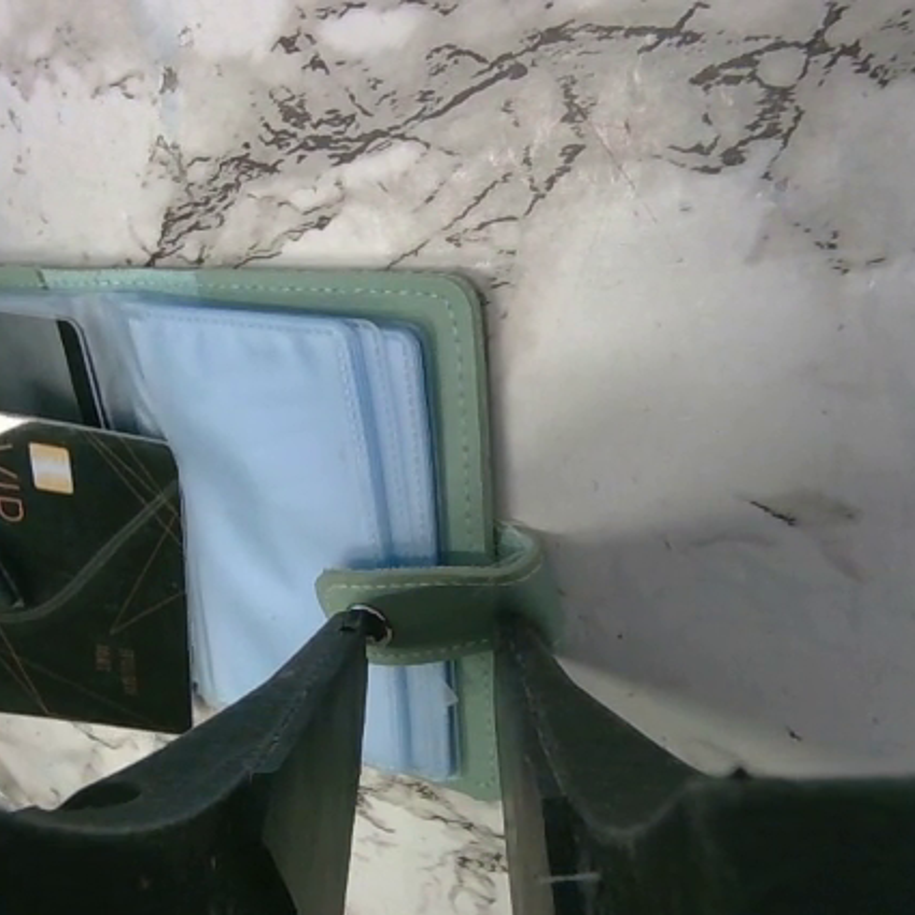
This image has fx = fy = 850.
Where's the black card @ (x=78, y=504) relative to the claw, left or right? left
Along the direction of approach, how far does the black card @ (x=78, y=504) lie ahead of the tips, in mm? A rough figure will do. 38
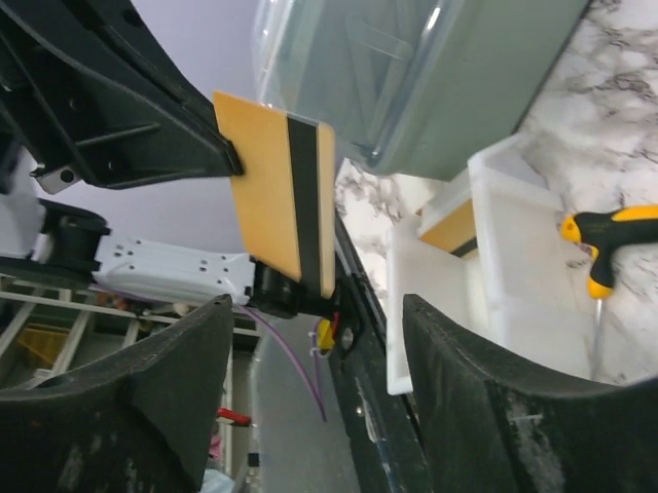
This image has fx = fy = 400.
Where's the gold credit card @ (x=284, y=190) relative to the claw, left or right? left
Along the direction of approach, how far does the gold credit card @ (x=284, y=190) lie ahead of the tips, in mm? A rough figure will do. 36
